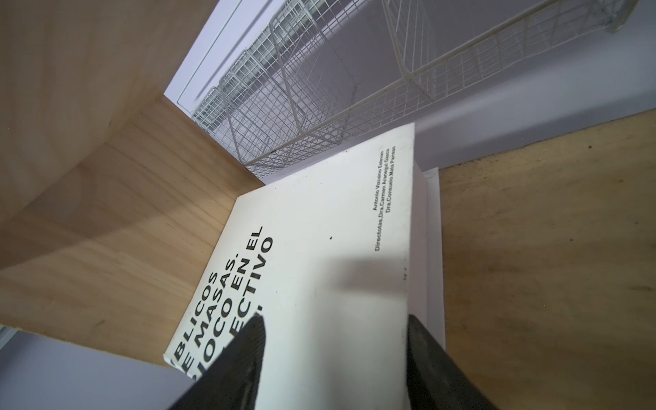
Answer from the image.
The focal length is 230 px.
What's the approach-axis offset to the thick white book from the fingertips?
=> About 0.044 m.
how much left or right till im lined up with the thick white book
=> Estimate: 0.011 m to the left.
